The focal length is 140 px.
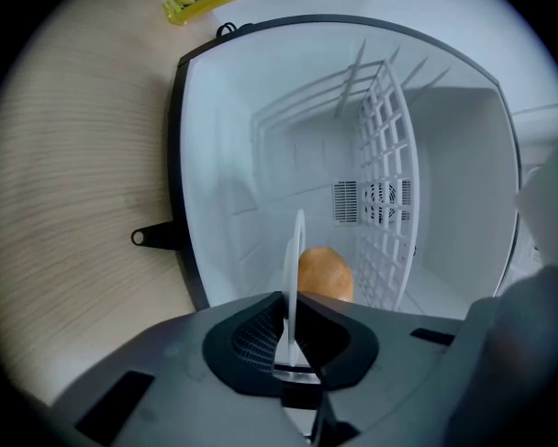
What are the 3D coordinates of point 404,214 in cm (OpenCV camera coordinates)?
(26.5, -2.0, 23.2)

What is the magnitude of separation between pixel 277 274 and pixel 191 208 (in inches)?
9.75

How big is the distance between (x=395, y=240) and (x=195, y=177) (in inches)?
8.96

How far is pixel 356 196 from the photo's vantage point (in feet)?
0.878

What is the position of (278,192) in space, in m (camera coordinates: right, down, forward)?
(-0.001, -0.068, 0.295)

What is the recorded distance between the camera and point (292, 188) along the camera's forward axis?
0.949ft

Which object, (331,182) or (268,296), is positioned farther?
(331,182)

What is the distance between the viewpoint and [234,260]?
164 millimetres

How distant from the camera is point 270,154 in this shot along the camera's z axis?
27.5cm

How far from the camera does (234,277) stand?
160 mm

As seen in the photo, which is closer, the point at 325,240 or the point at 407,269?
the point at 407,269

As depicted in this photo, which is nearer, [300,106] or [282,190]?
[300,106]

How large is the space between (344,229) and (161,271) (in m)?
0.319

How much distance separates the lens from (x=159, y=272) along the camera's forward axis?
0.108 metres

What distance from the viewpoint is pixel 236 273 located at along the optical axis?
0.541 ft

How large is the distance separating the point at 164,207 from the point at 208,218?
5.2cm

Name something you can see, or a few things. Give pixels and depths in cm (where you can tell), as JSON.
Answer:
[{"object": "white wire shelf", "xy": [387, 146]}, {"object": "small vent grille", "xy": [376, 203]}, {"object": "food", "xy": [326, 274], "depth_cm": 11.3}, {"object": "plate", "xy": [295, 256]}]

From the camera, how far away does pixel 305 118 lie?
0.227 meters
